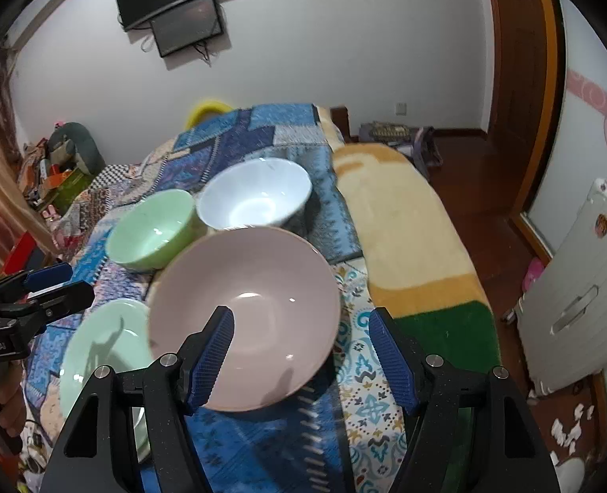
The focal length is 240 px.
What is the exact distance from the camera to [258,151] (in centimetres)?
52.5

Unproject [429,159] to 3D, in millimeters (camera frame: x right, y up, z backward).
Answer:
(767, 534, -1287)

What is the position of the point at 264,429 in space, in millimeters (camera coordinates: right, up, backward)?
(-29, -138, -145)

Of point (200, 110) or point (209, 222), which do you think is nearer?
point (209, 222)

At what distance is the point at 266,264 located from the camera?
8.98 inches

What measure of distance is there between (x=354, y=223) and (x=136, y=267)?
0.267 metres

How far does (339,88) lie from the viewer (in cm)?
131.7

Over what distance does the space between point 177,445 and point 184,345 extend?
43mm

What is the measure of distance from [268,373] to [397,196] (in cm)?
23.2

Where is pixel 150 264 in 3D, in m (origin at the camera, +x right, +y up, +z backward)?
(-0.185, -0.021, -0.254)

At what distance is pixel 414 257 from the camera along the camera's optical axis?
0.220m

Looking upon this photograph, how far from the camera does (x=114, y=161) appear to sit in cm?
133.9

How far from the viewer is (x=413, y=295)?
0.198 metres

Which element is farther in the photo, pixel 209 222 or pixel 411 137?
pixel 411 137

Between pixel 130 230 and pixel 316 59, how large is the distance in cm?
143.2

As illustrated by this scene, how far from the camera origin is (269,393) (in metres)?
0.145

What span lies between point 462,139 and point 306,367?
2.234 meters

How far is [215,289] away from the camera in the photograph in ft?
0.753

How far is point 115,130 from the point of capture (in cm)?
117.9

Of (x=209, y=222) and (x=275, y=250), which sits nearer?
(x=275, y=250)

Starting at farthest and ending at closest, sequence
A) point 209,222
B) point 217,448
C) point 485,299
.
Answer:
1. point 209,222
2. point 485,299
3. point 217,448

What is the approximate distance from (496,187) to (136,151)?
8.087 ft

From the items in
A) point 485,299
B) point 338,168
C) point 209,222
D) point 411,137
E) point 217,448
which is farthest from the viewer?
point 411,137
